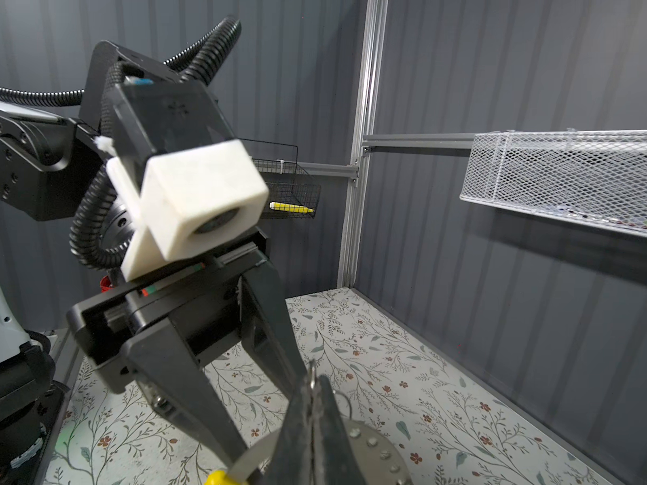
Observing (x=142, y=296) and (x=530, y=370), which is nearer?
(x=142, y=296)

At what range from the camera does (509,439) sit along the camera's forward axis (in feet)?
1.548

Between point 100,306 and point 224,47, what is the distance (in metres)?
0.126

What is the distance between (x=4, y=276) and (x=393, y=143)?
94.1 centimetres

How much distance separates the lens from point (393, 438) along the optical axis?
0.450 m

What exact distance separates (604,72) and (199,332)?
24.70 inches

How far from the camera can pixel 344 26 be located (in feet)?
2.483

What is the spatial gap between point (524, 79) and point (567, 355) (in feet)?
1.528

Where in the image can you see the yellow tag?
[216, 478]

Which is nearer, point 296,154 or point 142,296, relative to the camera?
point 142,296

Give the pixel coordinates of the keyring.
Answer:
(311, 371)

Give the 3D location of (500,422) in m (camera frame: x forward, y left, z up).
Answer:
(0.499, -0.311, -0.297)

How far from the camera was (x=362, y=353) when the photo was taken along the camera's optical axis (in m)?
0.637

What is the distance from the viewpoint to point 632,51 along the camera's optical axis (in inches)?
15.49

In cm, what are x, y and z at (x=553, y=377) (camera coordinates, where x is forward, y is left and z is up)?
(51.1, -41.3, -22.7)

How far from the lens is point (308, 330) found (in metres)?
0.695

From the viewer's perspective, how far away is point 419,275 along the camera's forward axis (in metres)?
0.747

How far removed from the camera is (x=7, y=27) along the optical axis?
0.446m

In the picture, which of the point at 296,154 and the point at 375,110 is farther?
the point at 375,110
